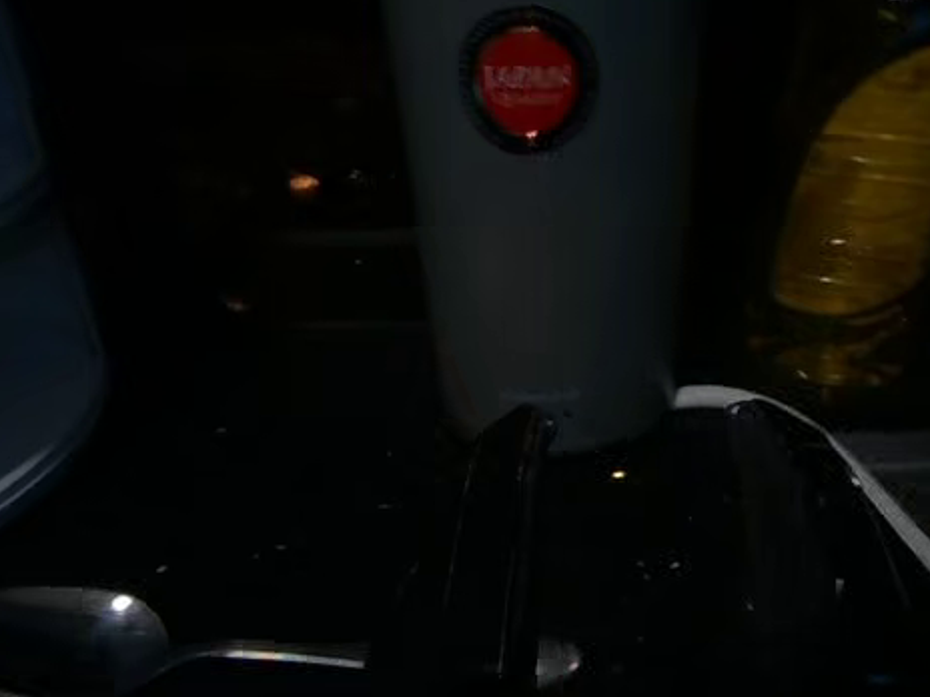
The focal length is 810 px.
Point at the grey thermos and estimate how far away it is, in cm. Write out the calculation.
Location: (526, 143)
Edge pixels: (407, 146), (688, 146)
Size in pixels = 688 - 407 = 281 px
Physical size ≈ 10.3 cm
Distance = focal length × physical size / size in pixels = 810 × 10.3 / 281 = 29.7 cm
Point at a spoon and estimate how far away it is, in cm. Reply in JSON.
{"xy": [43, 641], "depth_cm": 24.9}
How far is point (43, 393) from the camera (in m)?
0.333
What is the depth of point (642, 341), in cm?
33.3
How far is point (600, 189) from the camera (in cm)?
28.5
